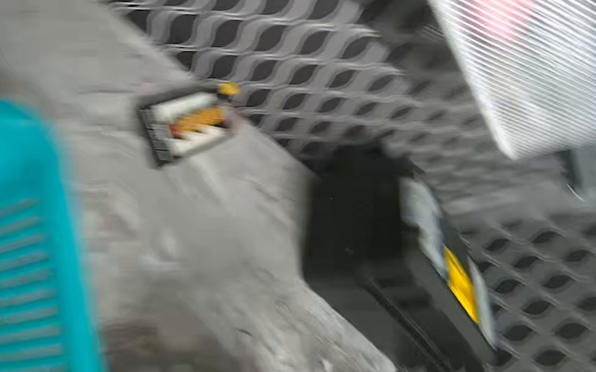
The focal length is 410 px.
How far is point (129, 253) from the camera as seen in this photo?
15.15 inches

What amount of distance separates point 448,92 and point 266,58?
278 mm

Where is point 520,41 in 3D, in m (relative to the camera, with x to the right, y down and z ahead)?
(0.175, -0.111, 0.369)

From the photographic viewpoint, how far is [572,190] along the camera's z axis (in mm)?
894

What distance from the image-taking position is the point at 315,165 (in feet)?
2.60

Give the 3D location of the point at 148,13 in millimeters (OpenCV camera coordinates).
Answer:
(-181, -195, 467)

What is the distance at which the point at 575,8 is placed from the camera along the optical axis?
34.8 centimetres

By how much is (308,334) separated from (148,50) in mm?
445

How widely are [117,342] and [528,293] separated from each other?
80.9 centimetres

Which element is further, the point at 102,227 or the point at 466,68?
the point at 466,68

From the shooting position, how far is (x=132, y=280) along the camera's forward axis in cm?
38.2

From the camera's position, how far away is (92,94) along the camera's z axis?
38.7 centimetres

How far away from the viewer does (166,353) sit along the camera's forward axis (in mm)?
398

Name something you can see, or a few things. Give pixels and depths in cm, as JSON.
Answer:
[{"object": "small black pack", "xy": [188, 124], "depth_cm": 48.2}]

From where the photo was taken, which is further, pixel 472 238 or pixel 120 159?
pixel 472 238

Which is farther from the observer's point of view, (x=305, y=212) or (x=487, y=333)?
(x=487, y=333)

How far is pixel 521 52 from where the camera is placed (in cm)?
37.8

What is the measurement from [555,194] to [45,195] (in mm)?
945
